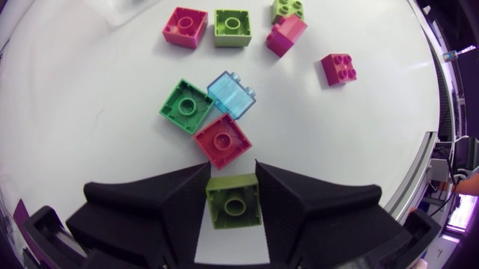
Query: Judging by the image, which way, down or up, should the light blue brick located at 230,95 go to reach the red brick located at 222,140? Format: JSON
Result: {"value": "down"}
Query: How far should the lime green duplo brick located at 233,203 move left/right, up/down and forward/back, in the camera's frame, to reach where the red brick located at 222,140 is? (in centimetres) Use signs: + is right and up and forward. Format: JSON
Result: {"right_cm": -0.8, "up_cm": 3.7, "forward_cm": 3.0}
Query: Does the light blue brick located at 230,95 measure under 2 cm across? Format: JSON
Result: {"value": false}
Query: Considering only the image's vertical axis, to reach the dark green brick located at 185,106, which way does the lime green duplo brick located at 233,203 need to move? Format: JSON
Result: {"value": "up"}
